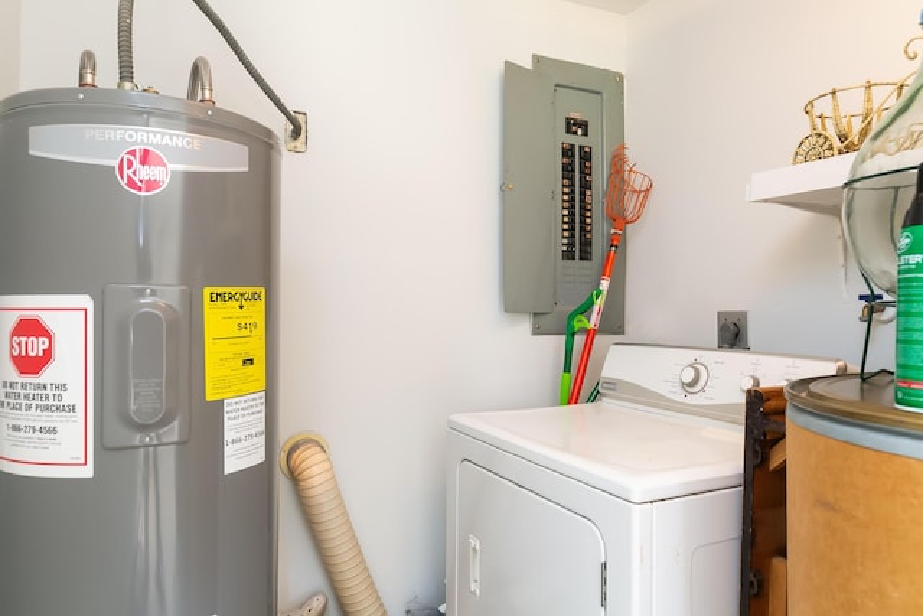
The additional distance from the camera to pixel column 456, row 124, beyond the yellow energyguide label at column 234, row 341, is 0.90 m.
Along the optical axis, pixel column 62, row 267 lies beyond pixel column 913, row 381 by 0.28 m.
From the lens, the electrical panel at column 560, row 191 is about 2.15 m away.
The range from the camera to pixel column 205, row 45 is 1.72 m.
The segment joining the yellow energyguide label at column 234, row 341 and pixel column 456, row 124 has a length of 1.14 m.
